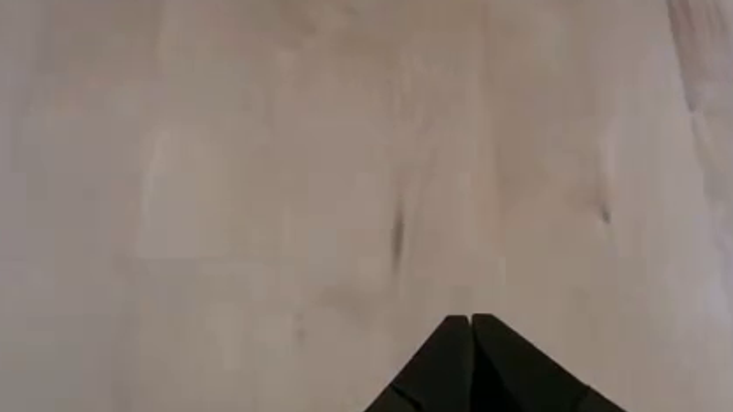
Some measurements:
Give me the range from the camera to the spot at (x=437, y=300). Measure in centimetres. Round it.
I'd say 21 centimetres.
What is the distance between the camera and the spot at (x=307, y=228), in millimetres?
217 millimetres, roughly.
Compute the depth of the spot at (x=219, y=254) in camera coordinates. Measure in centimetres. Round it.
It's roughly 21 centimetres from the lens.
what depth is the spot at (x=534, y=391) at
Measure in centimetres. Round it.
Close to 7 centimetres.
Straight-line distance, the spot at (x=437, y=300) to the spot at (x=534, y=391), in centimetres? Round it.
14 centimetres or so.
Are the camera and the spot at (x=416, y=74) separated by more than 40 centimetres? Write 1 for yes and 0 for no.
0
